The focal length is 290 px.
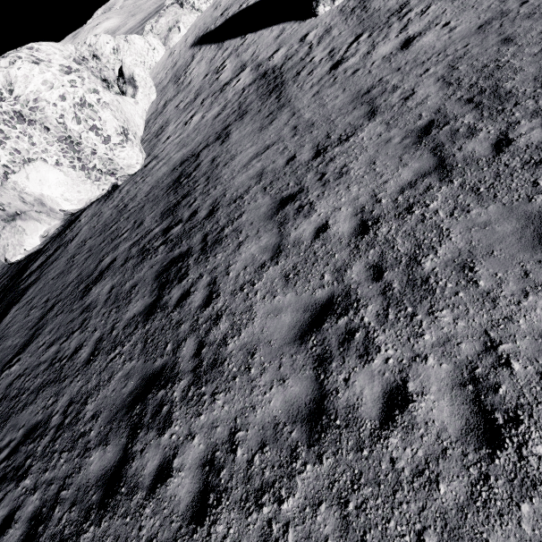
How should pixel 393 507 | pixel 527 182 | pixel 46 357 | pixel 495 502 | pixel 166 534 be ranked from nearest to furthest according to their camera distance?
pixel 495 502, pixel 393 507, pixel 166 534, pixel 527 182, pixel 46 357

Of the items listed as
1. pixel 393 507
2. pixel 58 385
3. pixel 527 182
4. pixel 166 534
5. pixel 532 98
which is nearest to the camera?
pixel 393 507

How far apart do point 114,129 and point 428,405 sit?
766 inches

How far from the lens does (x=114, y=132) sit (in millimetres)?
16559

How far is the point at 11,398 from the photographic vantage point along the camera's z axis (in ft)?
29.8

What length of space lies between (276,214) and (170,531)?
704 cm

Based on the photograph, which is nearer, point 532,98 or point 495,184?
point 495,184

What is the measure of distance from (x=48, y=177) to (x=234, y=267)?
14504 mm

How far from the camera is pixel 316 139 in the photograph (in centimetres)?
991

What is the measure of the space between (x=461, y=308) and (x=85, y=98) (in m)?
19.2

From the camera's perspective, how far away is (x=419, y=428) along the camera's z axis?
12.0 ft

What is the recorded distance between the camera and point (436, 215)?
5636 mm

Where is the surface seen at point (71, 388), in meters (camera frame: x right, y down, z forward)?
(-5.38, 3.20, 7.78)

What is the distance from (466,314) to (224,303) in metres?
4.84

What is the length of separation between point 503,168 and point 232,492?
296 inches

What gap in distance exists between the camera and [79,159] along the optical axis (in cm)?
1628

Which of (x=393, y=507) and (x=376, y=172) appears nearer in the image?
(x=393, y=507)

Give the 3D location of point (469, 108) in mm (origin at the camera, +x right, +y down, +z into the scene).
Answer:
(5028, -4105, 7244)

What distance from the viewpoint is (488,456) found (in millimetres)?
3200

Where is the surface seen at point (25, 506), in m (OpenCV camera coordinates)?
(-5.10, 4.91, 5.96)

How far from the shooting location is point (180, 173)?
1448cm

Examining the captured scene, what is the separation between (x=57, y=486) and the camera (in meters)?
5.86

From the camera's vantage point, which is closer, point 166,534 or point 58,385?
point 166,534
